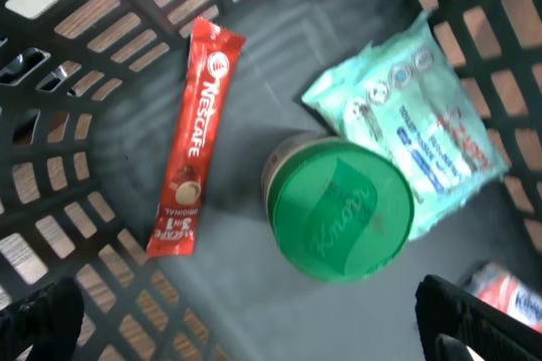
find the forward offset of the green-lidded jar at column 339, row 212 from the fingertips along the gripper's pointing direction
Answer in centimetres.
4.4 centimetres more.

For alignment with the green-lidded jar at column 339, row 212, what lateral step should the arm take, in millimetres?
Looks like 37 millimetres right.

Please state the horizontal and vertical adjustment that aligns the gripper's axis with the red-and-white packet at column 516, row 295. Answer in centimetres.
It's 18.6 centimetres right and 9.9 centimetres down in the gripper's frame.

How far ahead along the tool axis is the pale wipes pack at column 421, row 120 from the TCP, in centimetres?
12.4 centimetres more.

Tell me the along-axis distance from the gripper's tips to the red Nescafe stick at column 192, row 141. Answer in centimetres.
Estimated 12.5 centimetres.

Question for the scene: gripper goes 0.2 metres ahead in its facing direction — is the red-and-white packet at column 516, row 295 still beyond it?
No

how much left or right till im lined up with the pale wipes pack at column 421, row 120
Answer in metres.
Maybe 0.104 metres right.

